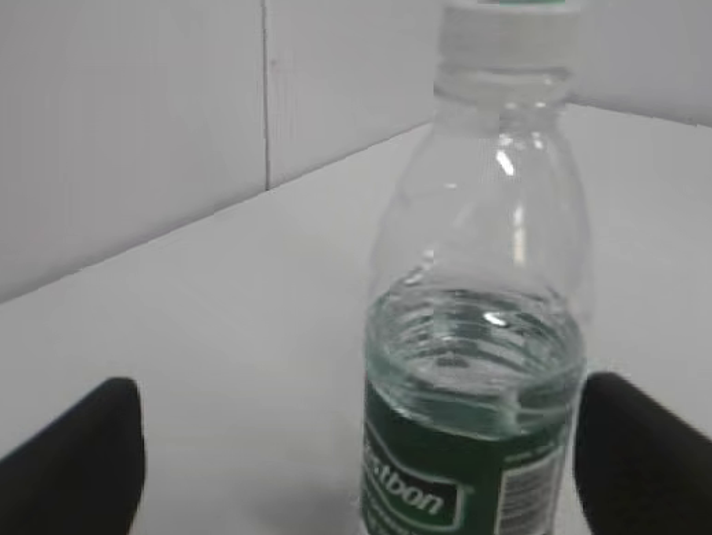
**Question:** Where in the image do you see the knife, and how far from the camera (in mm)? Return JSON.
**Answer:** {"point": null, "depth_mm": null}

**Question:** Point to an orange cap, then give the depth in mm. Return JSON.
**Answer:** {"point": null, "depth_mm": null}

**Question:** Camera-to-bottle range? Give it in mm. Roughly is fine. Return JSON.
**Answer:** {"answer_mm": 168}

